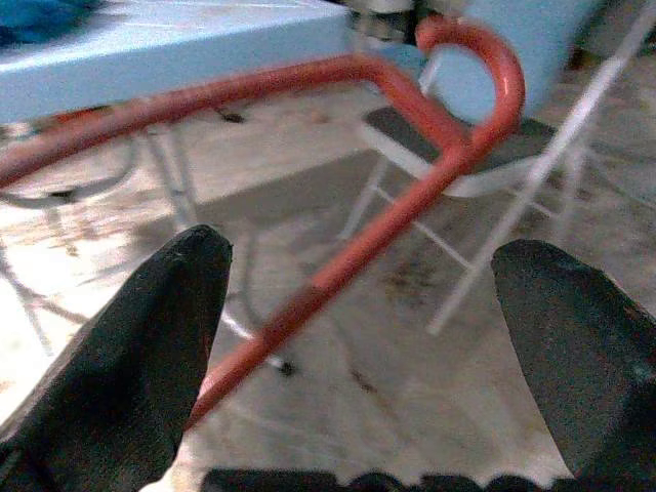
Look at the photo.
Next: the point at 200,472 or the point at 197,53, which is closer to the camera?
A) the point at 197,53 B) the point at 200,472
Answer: A)
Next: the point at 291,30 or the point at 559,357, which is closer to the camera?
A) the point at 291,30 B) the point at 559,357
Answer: B)
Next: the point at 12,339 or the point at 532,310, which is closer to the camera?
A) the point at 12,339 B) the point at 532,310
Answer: B)
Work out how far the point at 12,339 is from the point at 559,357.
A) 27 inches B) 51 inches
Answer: B)
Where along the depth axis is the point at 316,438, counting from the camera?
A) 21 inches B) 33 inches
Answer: B)
